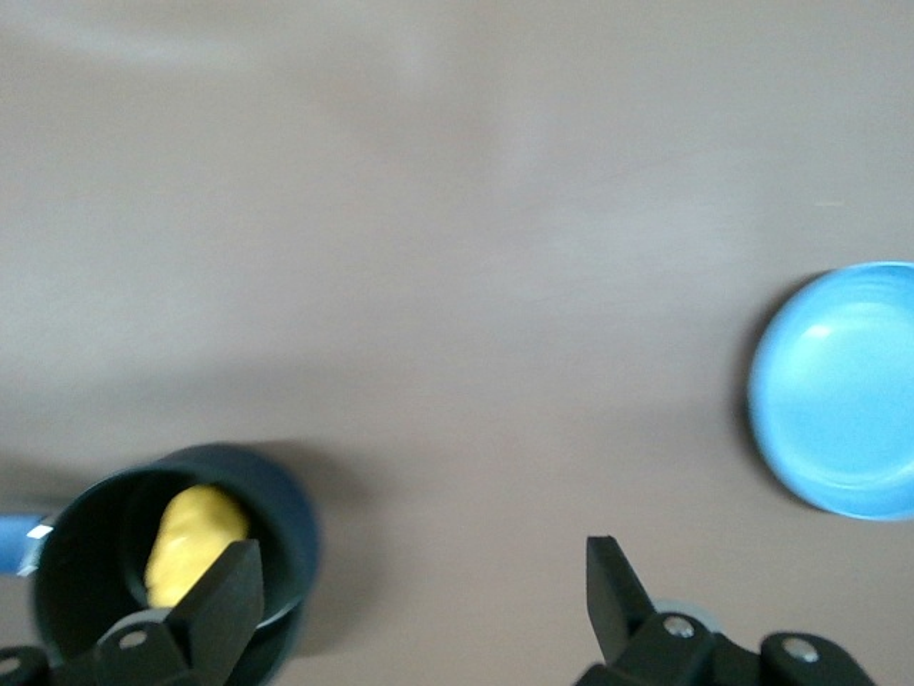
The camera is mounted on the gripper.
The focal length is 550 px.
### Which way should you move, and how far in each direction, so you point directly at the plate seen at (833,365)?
30.3 centimetres right and 1.4 centimetres up should do it.

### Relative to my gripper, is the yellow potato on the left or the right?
Pretty sure it's left.

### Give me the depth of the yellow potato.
Around 38.1 centimetres.

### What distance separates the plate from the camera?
It's roughly 42.5 centimetres from the lens.

